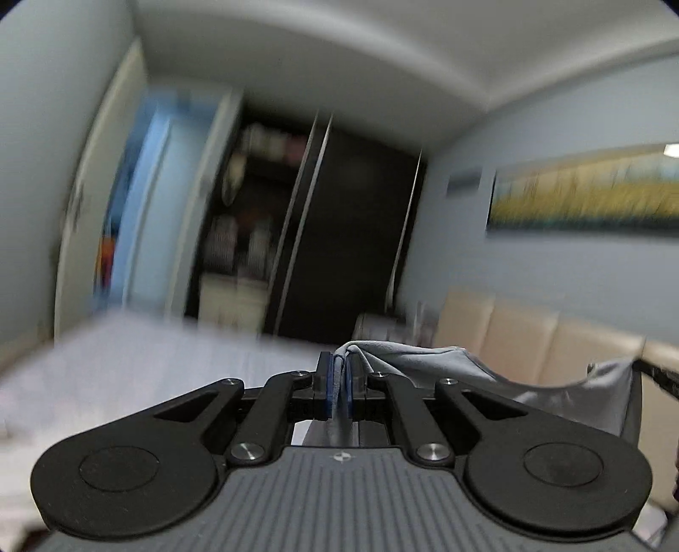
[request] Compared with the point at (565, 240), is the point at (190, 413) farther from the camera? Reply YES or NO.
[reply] NO
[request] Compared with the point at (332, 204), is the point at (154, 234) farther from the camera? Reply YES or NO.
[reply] YES
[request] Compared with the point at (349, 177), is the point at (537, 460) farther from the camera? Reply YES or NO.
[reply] NO
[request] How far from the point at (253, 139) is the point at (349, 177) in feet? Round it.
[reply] about 3 ft
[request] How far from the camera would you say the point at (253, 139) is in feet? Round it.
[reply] about 8 ft
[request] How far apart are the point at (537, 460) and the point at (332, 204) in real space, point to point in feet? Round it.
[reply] about 9 ft
